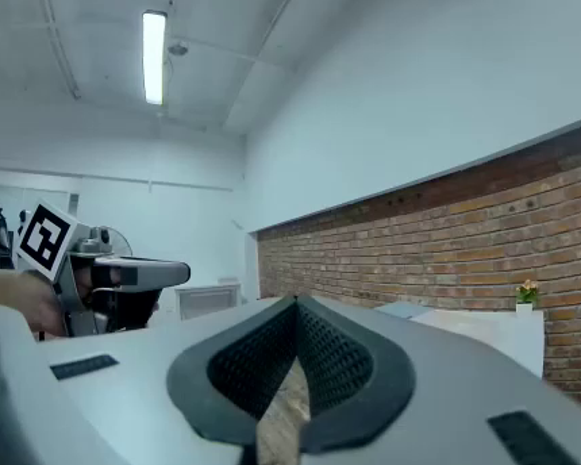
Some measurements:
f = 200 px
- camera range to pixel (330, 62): 1.33 m
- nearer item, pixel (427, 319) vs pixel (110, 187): Pixel (427, 319)
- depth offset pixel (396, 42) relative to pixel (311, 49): -0.72 m
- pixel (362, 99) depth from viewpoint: 1.10 m
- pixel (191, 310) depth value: 2.69 m
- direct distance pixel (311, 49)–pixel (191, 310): 3.50 m
